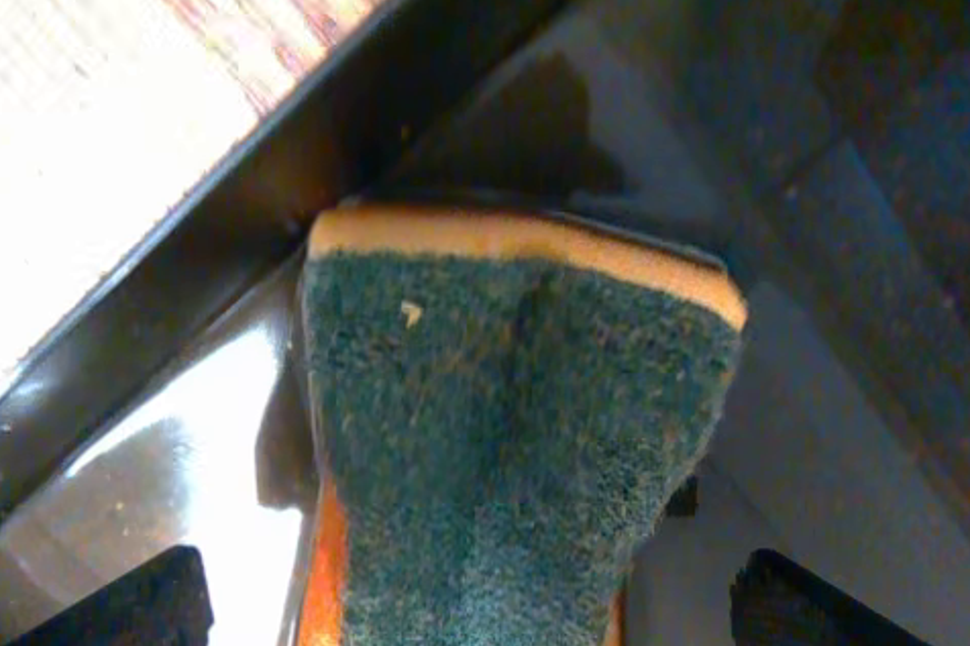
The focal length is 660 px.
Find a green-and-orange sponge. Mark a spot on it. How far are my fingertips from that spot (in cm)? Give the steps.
Where the fingertips would meet: pixel (465, 584), depth ≈ 9.5 cm
Green-and-orange sponge: pixel (508, 471), depth ≈ 8.2 cm
Ahead = object depth - fingertip depth = 8.2 - 9.5 = -1.3 cm
Right of the fingertips ≈ 0.5 cm
Down from the fingertips ≈ -1.9 cm
Straight-line distance = √(ahead² + right² + down²) = √((-1.3)² + 0.5² + (-1.9)²) = 2.4 cm
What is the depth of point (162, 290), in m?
0.074
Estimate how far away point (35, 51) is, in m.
0.095
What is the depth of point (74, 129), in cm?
9.8
